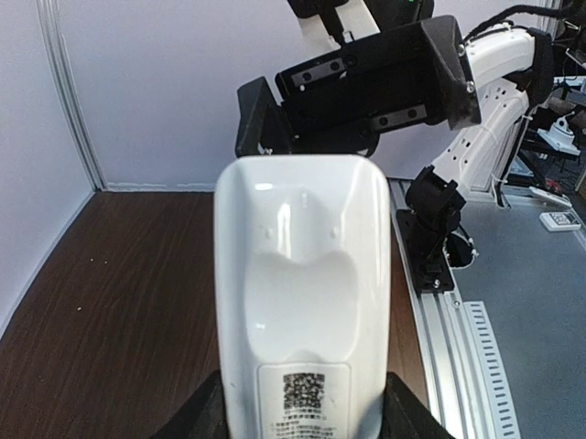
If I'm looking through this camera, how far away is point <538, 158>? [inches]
It's 34.4 in away.
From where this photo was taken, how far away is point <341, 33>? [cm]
Approximately 16.6 cm.
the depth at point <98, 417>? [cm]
Close to 29.2 cm.
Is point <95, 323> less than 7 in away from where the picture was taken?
No
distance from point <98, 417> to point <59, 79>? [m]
roughly 0.678 m
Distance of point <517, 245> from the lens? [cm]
That's 53.0 cm.
